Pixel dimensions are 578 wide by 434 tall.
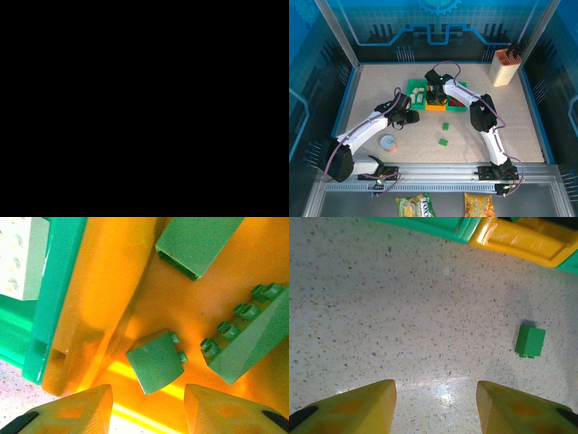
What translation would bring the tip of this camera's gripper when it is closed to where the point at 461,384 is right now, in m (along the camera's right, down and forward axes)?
(0.034, 0.040, 0.127)

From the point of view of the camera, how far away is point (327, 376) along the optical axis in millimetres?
167

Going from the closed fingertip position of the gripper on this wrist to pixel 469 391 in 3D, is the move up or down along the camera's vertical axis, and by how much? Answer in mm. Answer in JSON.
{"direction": "down", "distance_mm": 51}

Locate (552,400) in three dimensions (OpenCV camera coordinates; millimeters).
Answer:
(197, 125, 287)

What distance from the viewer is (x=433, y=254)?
0.187m

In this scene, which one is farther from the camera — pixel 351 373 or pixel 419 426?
pixel 419 426

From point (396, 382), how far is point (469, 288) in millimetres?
135

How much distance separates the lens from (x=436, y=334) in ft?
0.656

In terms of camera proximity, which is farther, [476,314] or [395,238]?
[476,314]

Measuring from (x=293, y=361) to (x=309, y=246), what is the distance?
10.1 centimetres

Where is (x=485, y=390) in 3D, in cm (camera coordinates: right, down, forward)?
(2.3, 2.9, 7.6)

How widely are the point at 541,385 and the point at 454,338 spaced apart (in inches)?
7.00

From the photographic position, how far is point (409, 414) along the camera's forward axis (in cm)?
20.1

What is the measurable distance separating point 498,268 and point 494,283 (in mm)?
19

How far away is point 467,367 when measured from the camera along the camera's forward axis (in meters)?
0.220

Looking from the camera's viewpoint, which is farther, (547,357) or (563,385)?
(563,385)

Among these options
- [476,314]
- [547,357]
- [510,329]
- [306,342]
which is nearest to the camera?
[306,342]

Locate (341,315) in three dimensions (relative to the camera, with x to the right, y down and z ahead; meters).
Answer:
(-0.086, -0.009, 0.164)

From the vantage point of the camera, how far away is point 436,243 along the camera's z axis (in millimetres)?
186

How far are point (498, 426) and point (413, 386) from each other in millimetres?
148

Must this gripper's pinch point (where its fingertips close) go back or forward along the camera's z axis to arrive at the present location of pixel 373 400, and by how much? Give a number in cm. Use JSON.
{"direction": "back", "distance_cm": 2.6}

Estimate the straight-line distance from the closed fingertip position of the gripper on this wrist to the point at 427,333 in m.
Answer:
0.106

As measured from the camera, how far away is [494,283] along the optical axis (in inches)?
8.56

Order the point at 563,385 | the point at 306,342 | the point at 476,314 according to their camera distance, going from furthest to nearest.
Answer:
the point at 563,385 → the point at 476,314 → the point at 306,342

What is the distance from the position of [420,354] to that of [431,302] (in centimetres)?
5.9

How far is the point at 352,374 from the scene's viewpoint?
6.86 inches

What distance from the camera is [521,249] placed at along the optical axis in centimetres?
18.1
